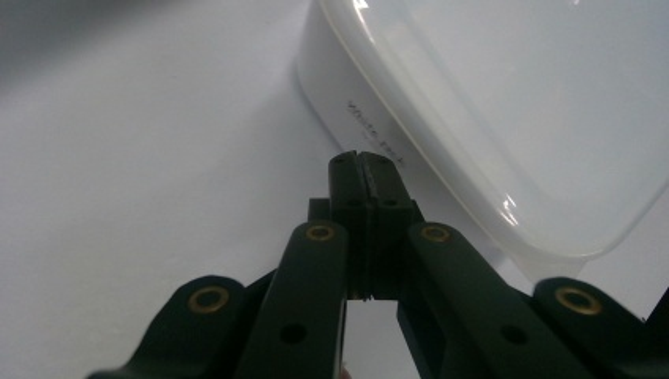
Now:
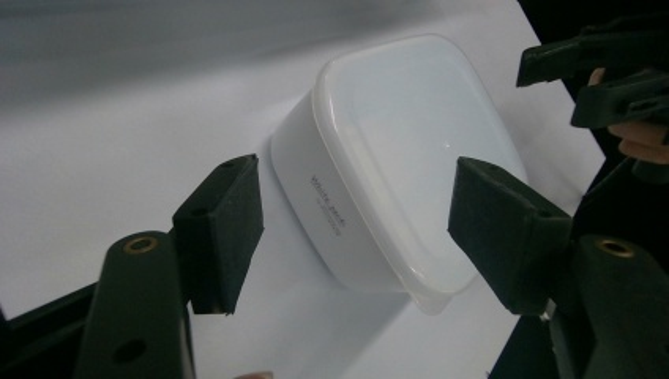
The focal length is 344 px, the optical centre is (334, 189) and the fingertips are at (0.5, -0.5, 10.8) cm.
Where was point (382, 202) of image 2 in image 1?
[452, 130]
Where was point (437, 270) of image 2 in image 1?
[556, 220]
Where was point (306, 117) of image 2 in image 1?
[325, 28]
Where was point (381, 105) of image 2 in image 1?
out of view
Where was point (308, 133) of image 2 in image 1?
[333, 48]
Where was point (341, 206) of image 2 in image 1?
[392, 139]
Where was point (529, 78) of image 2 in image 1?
out of view
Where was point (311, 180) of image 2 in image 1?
[349, 108]
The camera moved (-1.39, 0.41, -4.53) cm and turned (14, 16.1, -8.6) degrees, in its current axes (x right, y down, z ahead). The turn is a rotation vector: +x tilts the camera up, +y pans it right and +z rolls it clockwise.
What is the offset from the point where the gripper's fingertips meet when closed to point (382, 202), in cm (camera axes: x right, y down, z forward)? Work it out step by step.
Same point in image 1: (452, 130)
Lens distortion: small
Without the rotation = (452, 130) rotated by (-14, -16.1, 8.6) degrees = (351, 226)
Parallax in x = 351 − 382 = -31 px
Pixels from centre = 351 − 334 = 17 px
Depth = (focal length × move right − pixels from centre × move ahead) / parallax = (344 × (-1.39) − 17 × (-4.53)) / (-31) = (-478.16 − (-77.01)) / (-31) = -401.15 / (-31) = 12.9 cm
Right of the camera = (x − centre x) × depth / focal length = (382 − 334) × 12.9 / 344 = 1.8 cm
Down from the camera = (y − centre y) × depth / focal length = (202 − 189) × 12.9 / 344 = 0.5 cm
From the fingertips = (right, down, depth) − fingertips = (1.8, 0.5, 12.9) − (0.5, -0.5, 10.8) = (1.3, 1.0, 2.1) cm
Would the fingertips close on that exact spot? no
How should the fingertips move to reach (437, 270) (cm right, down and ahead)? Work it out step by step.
Same point in image 1: (556, 220)
Lens distortion: small
Without the rotation = (556, 220) rotated by (-14, -16.1, 8.6) degrees = (434, 324)
Parallax in y = 324 − 270 = 54 px
Pixels from centre = 324 − 189 = 135 px
Depth = (focal length × move down − pixels from centre × move ahead) / parallax = (344 × 0.41 − 135 × (-4.53)) / 54 = (141.04 − (-611.55)) / 54 = 752.59 / 54 = 13.9 cm
Right of the camera = (x − centre x) × depth / focal length = (437 − 334) × 13.9 / 344 = 4.2 cm
Down from the camera = (y − centre y) × depth / focal length = (270 − 189) × 13.9 / 344 = 3.3 cm
From the fingertips = (right, down, depth) − fingertips = (4.2, 3.3, 13.9) − (0.5, -0.5, 10.8) = (3.7, 3.8, 3.1) cm
Would the fingertips close on that exact spot? no
